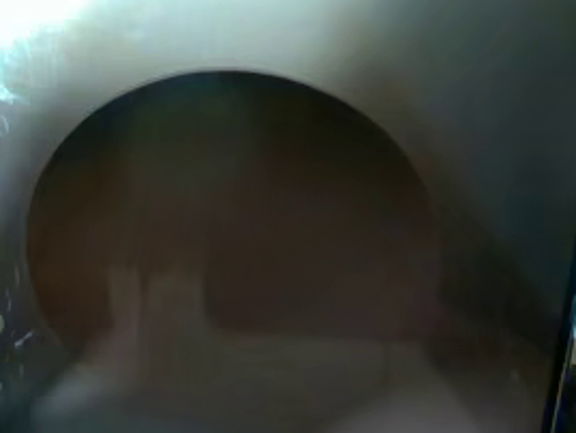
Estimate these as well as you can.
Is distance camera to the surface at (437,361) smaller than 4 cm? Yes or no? no
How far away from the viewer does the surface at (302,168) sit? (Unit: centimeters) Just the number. 7.5
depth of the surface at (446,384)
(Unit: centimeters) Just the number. 8.7
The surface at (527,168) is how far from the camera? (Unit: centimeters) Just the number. 7.7
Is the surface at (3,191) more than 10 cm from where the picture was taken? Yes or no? no
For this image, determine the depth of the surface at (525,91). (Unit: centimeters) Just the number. 7.4
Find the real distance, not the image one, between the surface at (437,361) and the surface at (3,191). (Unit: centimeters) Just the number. 5.5
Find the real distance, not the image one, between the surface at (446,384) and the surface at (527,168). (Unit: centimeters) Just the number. 2.8
